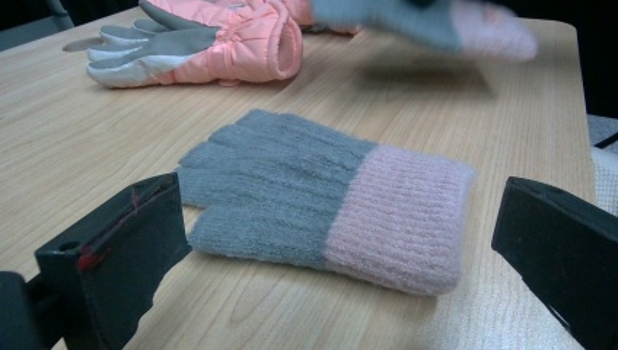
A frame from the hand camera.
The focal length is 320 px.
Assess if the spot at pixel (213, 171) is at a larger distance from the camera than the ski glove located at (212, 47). No
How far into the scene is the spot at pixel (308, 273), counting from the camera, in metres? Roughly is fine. 0.14
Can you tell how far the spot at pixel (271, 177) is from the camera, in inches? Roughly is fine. 7
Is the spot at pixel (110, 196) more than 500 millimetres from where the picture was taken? No
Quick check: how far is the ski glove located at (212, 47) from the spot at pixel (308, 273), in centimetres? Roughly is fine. 21
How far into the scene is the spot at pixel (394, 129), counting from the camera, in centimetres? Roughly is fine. 21
